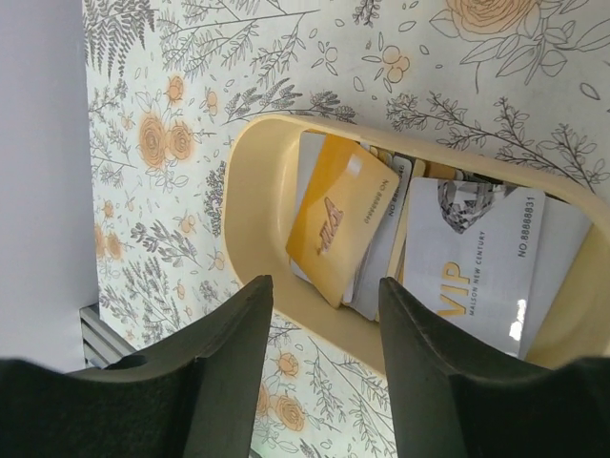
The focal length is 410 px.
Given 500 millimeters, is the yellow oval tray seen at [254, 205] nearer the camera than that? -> Yep
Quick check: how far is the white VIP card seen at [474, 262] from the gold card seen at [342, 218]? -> About 72 millimeters
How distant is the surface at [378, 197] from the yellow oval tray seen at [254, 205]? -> About 79 millimeters
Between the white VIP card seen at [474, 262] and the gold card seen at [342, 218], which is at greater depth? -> The gold card
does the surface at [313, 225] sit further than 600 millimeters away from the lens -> Nope
